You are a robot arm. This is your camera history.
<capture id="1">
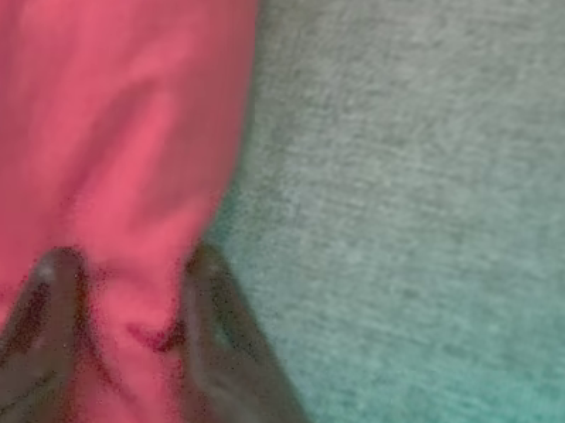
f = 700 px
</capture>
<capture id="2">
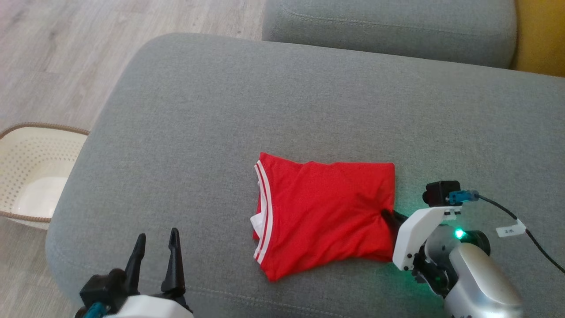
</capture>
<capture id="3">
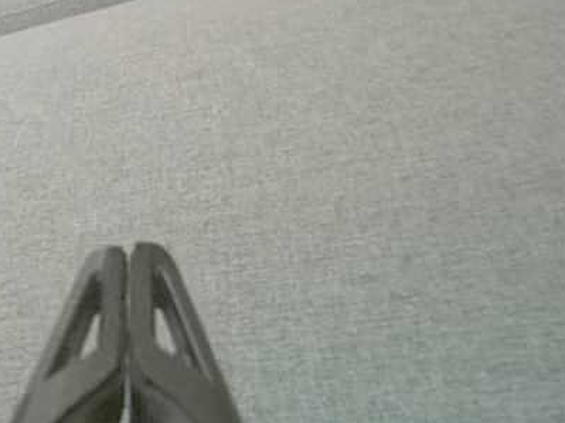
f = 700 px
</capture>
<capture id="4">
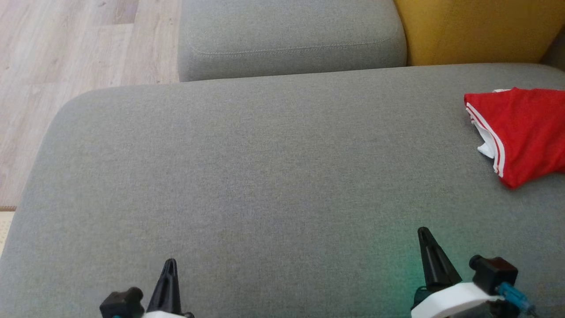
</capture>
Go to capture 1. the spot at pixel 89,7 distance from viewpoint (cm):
8.8
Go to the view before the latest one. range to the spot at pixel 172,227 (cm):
23.5
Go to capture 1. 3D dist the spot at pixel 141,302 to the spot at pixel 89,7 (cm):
3.9
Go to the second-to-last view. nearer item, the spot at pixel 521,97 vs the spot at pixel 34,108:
spot at pixel 521,97
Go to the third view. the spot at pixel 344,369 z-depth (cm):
18.9
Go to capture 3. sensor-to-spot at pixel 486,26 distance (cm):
30.8
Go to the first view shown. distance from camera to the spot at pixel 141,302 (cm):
8.8
